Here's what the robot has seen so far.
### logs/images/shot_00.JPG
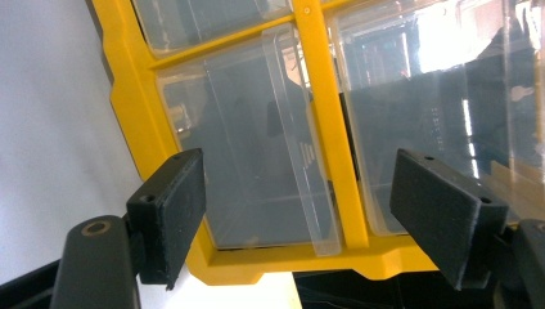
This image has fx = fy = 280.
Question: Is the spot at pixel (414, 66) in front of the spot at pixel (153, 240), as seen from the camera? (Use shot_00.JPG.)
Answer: no

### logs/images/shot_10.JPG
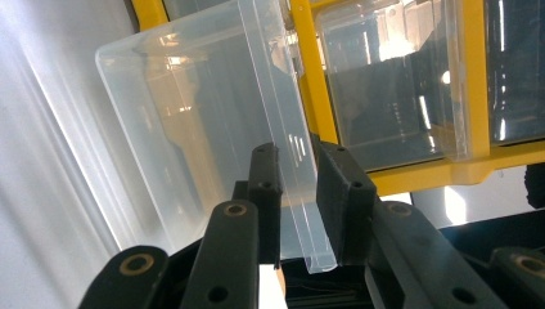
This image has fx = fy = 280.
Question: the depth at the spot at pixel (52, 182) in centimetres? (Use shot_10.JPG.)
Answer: 11.6 cm from the camera.

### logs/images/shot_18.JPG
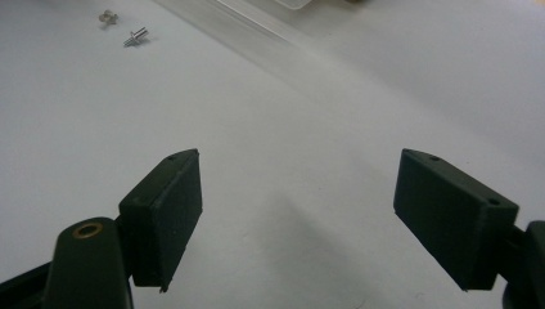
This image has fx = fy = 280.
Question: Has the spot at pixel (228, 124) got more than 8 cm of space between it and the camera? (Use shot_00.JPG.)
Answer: yes

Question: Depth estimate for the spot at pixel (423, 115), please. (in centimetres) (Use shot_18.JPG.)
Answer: The depth is 18.6 cm.

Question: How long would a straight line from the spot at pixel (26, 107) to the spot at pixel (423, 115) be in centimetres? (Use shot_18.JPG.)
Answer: Approximately 24.6 cm.

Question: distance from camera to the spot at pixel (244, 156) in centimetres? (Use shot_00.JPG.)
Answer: The depth is 15.2 cm.

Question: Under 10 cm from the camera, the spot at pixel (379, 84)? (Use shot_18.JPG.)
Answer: no

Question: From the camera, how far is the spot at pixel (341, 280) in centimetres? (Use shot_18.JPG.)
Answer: 12.9 cm from the camera.

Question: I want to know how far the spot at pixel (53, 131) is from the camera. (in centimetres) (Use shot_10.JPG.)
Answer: It's 12.0 cm away.

